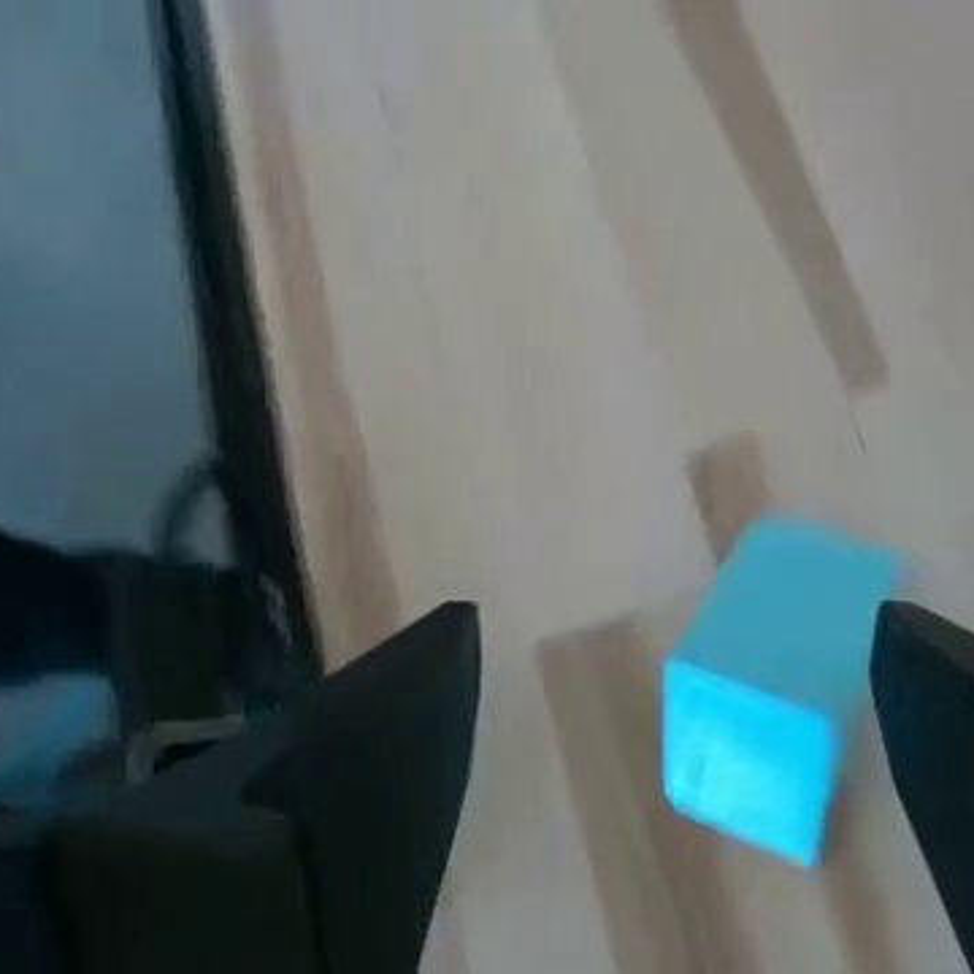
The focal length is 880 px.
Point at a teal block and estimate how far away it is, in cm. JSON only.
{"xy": [772, 688], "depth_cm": 13.4}
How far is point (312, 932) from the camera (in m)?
0.060
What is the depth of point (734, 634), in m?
0.143
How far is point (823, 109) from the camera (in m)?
0.181
